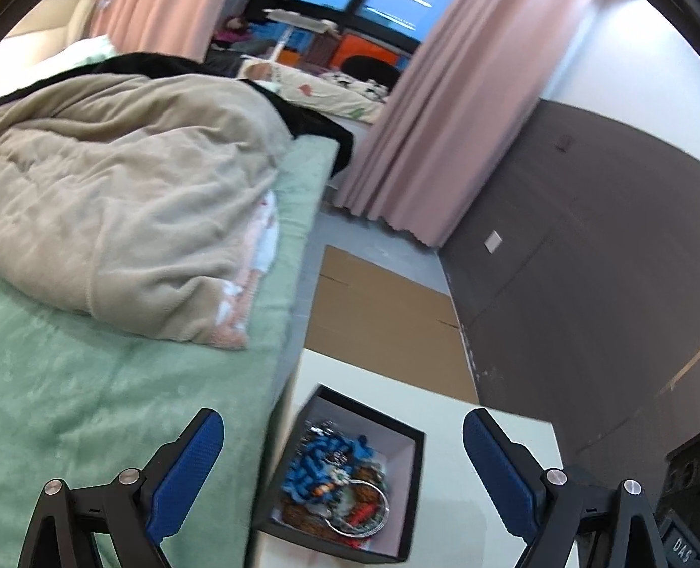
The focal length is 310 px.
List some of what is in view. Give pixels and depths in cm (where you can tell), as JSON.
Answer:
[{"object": "black box", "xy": [391, 496], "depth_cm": 21.8}, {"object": "bed", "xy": [88, 386], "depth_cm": 18.6}, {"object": "blue braided bracelet", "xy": [321, 464]}, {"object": "tabletop", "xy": [464, 566], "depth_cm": 19.6}]

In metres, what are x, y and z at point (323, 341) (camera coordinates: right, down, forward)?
(-0.086, 0.184, 0.973)

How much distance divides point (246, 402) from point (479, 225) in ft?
5.142

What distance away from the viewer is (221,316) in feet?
0.928

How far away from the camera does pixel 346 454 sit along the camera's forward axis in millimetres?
221

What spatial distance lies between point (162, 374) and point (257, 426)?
10.1 cm

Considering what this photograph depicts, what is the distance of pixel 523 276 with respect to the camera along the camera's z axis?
1105mm

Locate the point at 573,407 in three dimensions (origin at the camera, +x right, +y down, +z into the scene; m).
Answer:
(0.648, 0.326, 0.665)

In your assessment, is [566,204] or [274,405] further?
[566,204]

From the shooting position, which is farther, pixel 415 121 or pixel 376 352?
pixel 415 121

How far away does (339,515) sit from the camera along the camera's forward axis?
0.623 feet

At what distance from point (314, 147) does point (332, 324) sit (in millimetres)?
608

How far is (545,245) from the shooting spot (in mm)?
1029

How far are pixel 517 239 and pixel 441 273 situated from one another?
1.871 ft

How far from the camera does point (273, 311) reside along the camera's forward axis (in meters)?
0.370

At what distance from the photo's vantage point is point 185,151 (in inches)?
15.27

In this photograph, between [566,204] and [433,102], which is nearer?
[566,204]

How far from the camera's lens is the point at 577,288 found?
81.8 cm
